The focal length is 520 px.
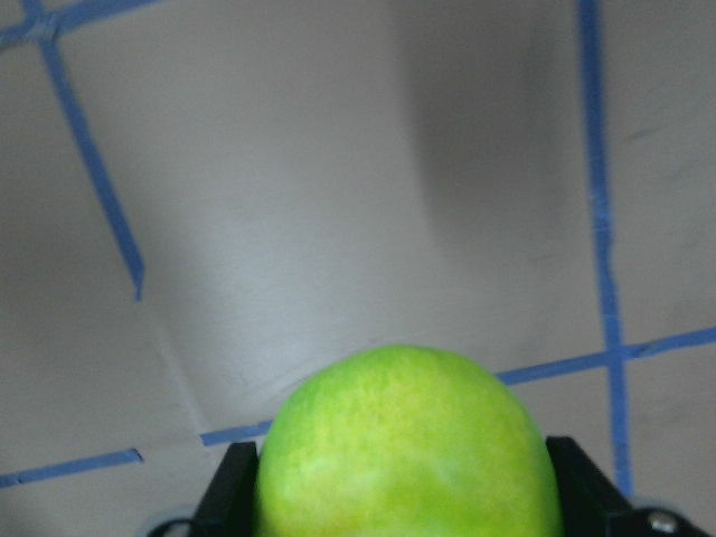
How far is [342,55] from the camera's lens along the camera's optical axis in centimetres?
24.0

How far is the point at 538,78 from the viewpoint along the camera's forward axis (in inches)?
9.49

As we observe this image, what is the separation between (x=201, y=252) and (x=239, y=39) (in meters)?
0.11

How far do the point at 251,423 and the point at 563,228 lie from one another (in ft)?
0.70

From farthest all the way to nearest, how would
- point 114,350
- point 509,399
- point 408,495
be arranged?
point 114,350 > point 509,399 > point 408,495

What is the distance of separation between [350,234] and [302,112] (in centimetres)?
6.5

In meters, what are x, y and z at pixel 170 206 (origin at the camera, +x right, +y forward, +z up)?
(-0.098, 0.270, 0.032)

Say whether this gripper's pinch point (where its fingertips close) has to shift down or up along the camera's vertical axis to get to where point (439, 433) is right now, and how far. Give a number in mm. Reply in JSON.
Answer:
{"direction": "up", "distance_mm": 19}

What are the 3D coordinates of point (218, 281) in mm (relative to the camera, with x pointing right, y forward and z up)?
(-77, 284, -7)

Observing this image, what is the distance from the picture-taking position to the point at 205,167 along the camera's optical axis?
0.26m

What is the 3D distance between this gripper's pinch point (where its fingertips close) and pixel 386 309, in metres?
0.13

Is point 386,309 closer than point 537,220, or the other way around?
point 537,220

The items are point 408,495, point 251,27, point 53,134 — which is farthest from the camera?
point 53,134

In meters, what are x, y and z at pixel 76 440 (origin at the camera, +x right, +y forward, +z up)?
(-0.180, 0.328, -0.109)

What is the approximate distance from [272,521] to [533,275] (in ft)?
0.65

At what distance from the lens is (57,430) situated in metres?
0.33

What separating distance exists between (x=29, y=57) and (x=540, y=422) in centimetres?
33.4

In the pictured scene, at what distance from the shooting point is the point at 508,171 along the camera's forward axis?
257 millimetres

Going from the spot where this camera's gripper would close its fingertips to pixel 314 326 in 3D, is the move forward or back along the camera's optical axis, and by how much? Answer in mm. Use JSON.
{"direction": "forward", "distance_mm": 132}

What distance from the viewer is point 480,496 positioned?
120 mm

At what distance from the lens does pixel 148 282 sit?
0.940 ft

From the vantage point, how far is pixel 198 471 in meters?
0.33

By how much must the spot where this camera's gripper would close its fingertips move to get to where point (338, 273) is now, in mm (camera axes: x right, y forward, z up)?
(-24, 120, 55)

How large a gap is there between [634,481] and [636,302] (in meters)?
0.13

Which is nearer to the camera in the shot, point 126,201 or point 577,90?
point 577,90

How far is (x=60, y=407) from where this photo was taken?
32.0 centimetres

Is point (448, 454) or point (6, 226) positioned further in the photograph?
point (6, 226)
